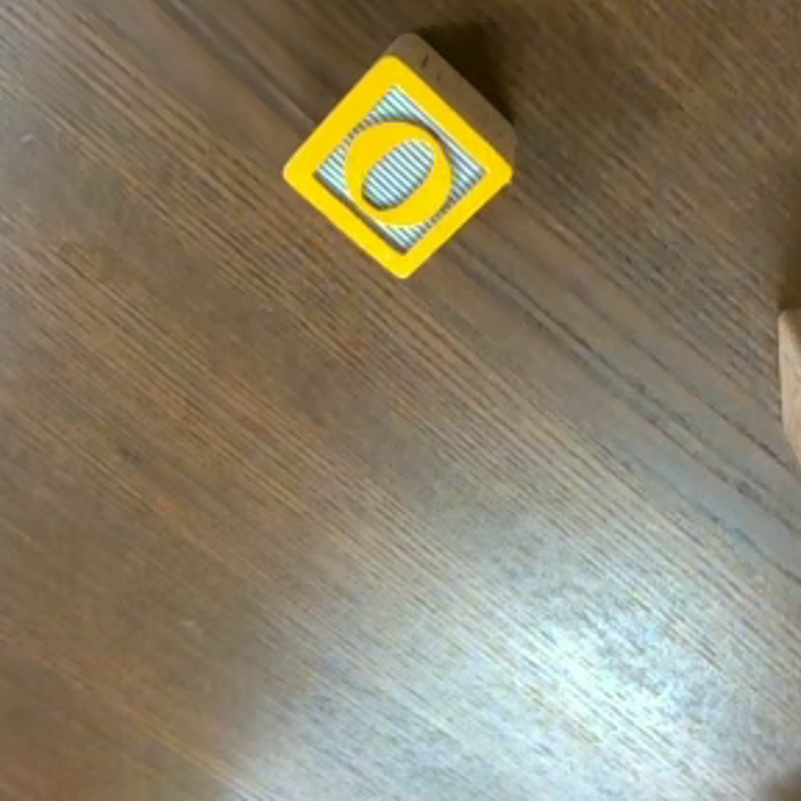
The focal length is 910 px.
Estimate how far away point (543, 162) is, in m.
0.186
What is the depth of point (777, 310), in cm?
19.2
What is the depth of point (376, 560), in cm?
23.4
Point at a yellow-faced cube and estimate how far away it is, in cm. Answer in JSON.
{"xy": [399, 165], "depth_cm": 15.9}
